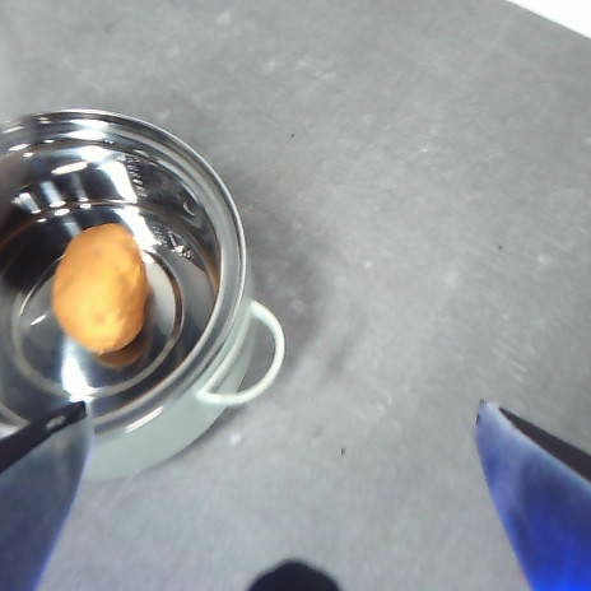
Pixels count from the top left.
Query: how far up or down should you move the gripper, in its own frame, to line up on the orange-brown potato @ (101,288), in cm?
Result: It's 5.8cm down in the gripper's frame.
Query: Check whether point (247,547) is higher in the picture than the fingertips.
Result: No.
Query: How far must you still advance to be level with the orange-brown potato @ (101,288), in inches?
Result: Still 9.9in.
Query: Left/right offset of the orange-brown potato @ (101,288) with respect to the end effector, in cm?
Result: About 12.4cm to the left, I think.
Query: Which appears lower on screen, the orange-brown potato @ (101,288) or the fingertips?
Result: The fingertips are lower in the 2D image.
